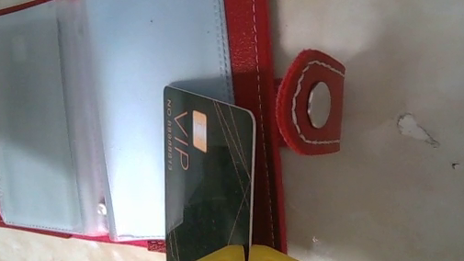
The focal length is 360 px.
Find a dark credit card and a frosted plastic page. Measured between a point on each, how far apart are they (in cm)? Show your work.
Dark credit card: pixel (209, 133), depth ≈ 10.2 cm
Frosted plastic page: pixel (17, 42), depth ≈ 15.6 cm
Offset across the image ≈ 9.7 cm
Depth offset = 15.6 - 10.2 = 5.4 cm
Distance = √(offset across the image² + depth offset²) = √(9.7² + 5.4²) = 11.1 cm
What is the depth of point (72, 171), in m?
0.152
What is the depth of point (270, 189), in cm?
11.3
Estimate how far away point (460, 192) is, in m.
0.095
